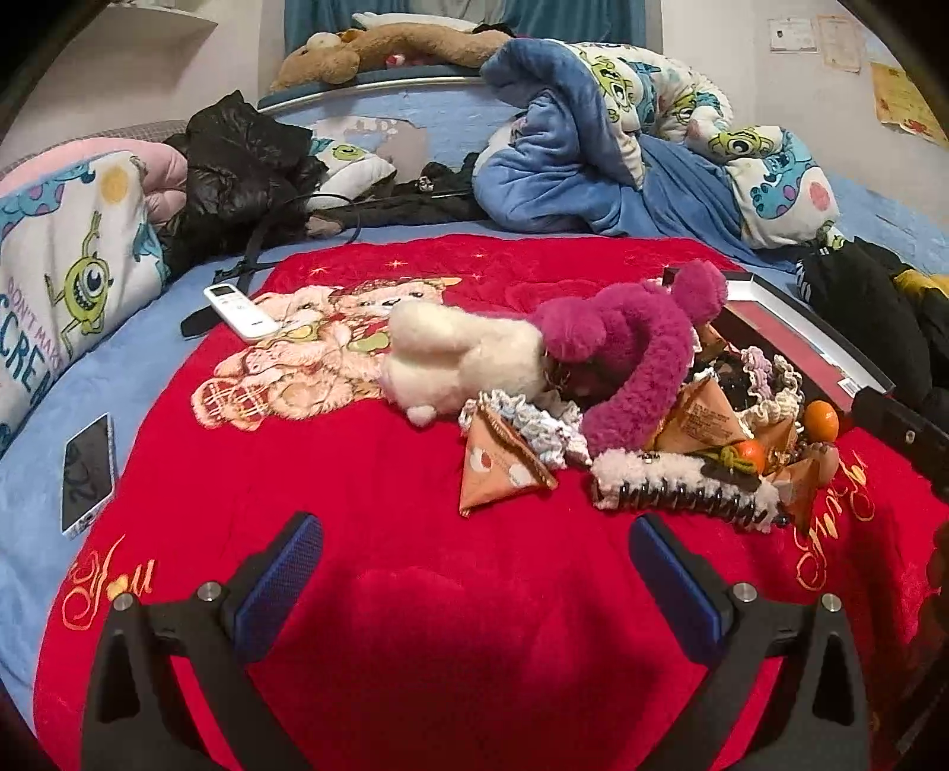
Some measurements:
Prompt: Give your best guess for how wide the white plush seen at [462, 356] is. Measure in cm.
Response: 6.2 cm.

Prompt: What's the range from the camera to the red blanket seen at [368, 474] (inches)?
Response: 7.9 in.

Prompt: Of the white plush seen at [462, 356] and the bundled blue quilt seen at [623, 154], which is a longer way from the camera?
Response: The bundled blue quilt.

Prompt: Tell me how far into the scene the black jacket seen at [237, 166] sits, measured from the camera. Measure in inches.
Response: 22.4 in.

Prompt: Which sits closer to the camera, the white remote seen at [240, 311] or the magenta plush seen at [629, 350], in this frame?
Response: The magenta plush.

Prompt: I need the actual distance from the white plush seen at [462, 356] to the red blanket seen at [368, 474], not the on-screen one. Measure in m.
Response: 0.087 m.

